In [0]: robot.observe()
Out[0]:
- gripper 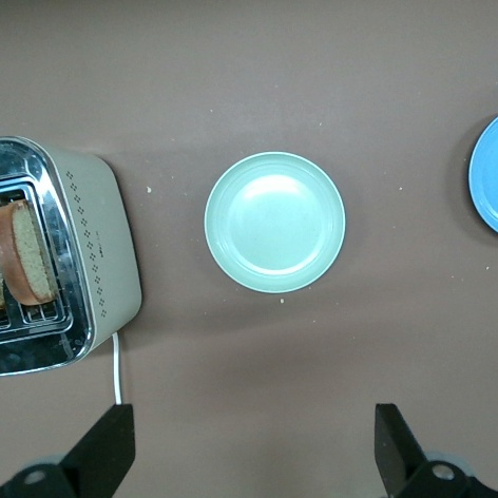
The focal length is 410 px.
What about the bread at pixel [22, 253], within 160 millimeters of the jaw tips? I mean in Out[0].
no
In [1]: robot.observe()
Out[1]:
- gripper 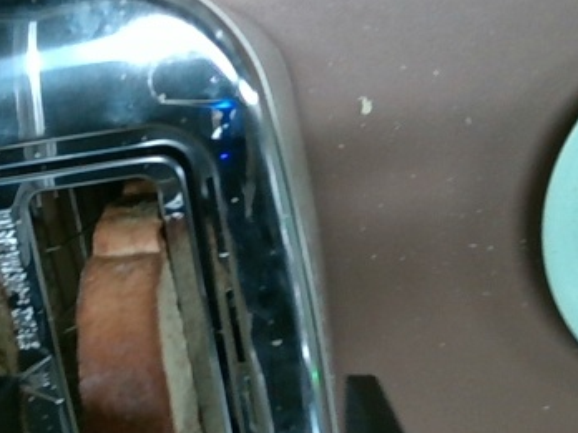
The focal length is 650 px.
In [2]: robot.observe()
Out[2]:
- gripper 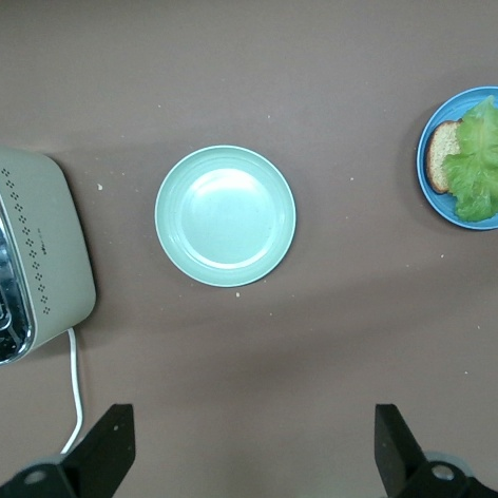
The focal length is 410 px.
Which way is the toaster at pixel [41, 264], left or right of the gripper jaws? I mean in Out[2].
left
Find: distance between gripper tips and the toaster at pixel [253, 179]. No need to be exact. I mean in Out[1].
58 millimeters
